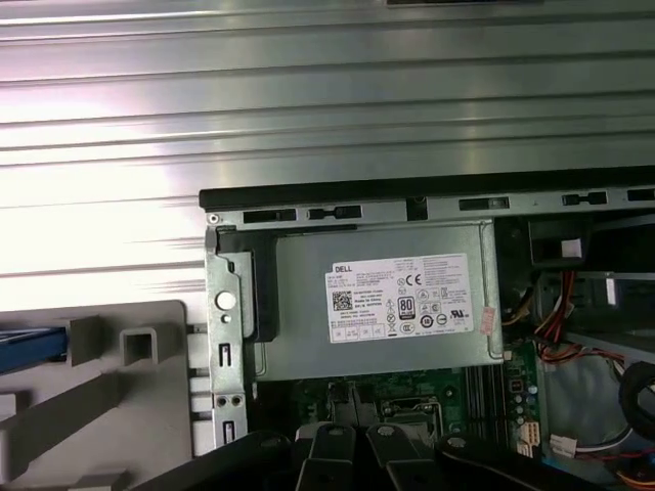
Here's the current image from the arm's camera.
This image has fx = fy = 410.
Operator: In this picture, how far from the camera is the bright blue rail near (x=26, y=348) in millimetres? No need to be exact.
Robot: approximately 282 mm
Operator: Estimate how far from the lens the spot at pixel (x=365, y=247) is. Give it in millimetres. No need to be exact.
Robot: approximately 217 mm
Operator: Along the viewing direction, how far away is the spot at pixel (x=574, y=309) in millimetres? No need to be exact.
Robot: approximately 355 mm
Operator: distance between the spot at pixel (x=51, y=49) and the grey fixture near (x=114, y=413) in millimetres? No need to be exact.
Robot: approximately 344 mm
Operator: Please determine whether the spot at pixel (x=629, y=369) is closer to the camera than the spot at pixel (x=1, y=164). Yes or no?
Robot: yes
